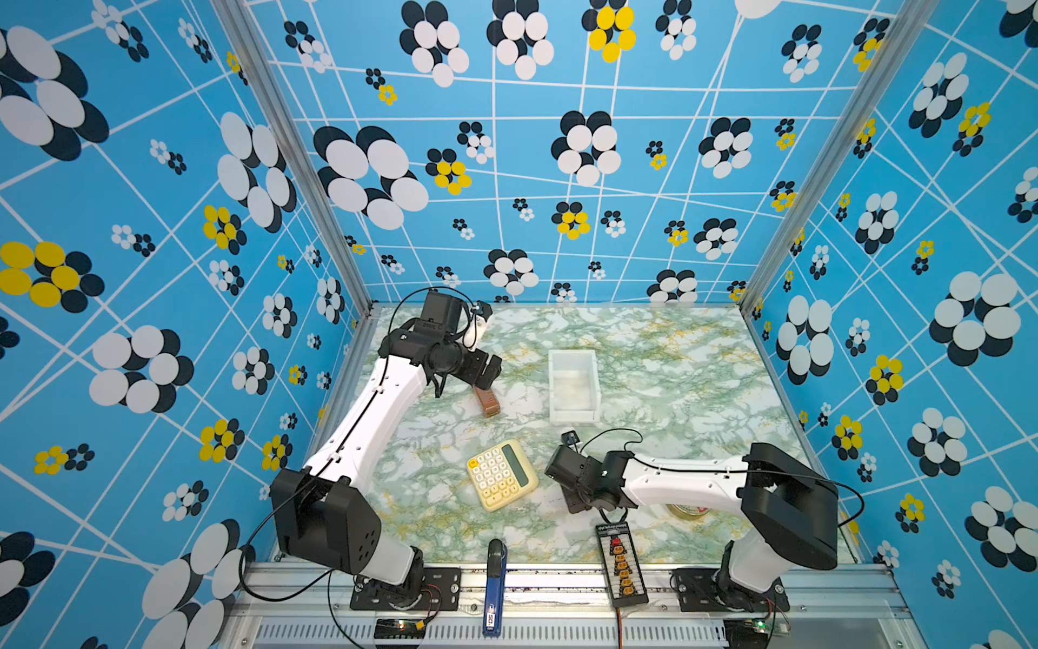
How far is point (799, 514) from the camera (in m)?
0.446
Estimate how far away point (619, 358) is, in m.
1.101
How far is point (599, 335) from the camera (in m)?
1.154
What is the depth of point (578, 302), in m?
1.273
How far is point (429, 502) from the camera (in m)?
0.859
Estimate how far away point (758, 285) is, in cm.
116.4
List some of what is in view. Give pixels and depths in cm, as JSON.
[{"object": "yellow calculator", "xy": [500, 475], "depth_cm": 86.9}, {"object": "blue black utility knife", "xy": [497, 550], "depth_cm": 75.4}, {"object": "black remote with orange buttons", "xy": [623, 569], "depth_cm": 75.4}]
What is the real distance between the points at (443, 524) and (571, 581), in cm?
28.0
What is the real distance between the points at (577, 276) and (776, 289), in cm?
56.0
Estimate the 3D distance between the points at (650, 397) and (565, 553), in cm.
43.2
